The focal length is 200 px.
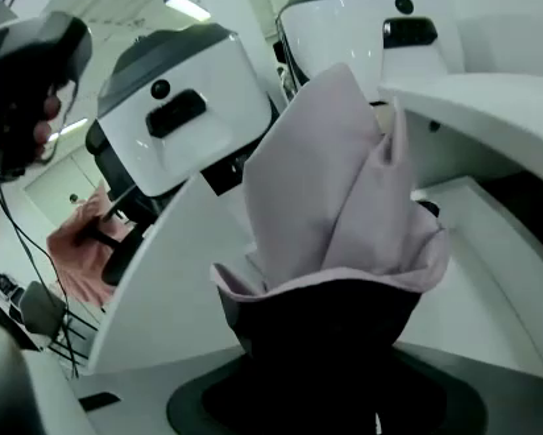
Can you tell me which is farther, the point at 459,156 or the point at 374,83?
the point at 374,83

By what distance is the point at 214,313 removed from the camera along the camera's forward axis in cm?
18.2

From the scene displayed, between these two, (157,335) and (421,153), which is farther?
(421,153)

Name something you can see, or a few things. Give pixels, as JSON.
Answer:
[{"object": "umbrella", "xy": [340, 206]}]

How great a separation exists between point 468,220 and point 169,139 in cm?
74.3

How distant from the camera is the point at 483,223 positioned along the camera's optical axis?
0.142 meters

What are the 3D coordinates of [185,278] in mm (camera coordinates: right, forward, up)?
(-80, 175, -53)

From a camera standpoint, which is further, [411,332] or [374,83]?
[374,83]

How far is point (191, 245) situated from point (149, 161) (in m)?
0.560

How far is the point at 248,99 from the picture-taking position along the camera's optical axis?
0.593m

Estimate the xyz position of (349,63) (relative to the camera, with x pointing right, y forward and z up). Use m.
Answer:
(0.186, 0.446, 0.425)

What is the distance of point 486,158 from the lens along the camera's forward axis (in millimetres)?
170

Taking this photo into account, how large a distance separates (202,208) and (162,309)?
11.5 cm

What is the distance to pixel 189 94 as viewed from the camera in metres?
0.539

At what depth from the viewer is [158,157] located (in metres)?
0.616

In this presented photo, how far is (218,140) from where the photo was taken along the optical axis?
24.47 inches

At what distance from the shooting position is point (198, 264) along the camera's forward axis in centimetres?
19.3

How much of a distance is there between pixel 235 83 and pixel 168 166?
0.324 meters
